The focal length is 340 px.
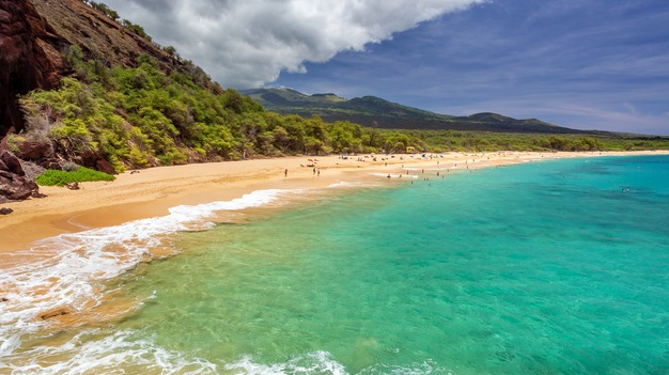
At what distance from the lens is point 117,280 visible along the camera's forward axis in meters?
10.1

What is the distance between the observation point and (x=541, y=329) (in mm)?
9046

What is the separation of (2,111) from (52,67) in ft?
29.3

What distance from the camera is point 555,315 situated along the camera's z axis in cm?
985

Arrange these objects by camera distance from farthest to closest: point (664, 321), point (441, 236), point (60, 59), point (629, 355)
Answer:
point (60, 59)
point (441, 236)
point (664, 321)
point (629, 355)

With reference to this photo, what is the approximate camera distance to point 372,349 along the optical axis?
7.74 m

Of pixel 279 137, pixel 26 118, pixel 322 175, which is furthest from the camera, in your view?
pixel 279 137

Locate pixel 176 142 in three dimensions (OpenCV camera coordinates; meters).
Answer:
(-18.56, -5.24, 38.84)

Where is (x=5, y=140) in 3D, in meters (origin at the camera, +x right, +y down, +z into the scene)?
(-20.34, -2.89, 20.01)

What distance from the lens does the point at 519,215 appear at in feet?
78.7

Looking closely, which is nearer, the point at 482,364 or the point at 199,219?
the point at 482,364

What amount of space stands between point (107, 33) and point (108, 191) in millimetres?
42373

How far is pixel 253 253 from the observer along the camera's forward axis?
44.0 feet

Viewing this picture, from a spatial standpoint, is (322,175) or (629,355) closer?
(629,355)

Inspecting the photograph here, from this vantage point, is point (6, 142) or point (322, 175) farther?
point (322, 175)

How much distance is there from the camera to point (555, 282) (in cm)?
1224

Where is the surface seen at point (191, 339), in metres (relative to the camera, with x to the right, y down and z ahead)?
(-3.31, 3.51, 7.65)

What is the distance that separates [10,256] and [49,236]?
2.26 metres

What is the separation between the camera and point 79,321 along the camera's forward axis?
788 cm

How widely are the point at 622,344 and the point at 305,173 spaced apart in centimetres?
3458

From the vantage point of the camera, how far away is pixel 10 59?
2107cm

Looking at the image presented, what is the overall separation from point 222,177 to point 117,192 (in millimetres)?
10875

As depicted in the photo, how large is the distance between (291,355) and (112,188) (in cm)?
1998
